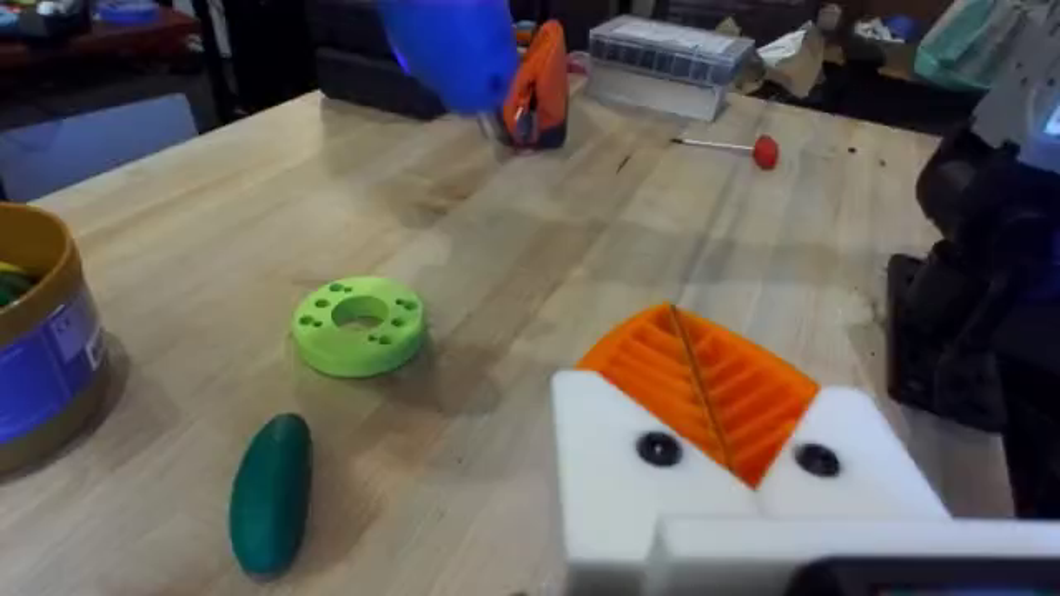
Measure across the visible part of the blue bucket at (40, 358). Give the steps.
Physical size ≈ 13.0 cm
Edge pixels: (54, 214), (54, 451)
Apparent size = 451 − 214 = 237 px
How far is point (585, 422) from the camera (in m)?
0.118
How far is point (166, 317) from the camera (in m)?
0.424
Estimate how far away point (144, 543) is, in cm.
29.3
